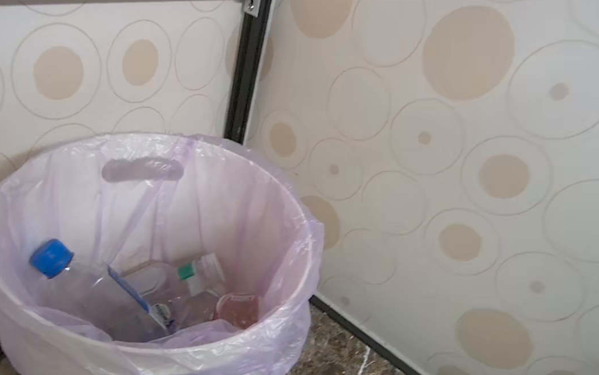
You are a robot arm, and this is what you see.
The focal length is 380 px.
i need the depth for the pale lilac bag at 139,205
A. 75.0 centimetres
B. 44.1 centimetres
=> B
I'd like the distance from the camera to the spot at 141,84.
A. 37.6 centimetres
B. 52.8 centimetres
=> B
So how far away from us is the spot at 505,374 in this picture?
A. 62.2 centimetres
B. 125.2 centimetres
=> A
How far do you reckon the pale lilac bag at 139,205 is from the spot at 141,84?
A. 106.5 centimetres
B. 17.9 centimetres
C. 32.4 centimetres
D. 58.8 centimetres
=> B
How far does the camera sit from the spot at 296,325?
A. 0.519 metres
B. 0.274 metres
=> B
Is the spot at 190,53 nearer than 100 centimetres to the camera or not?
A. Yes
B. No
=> A
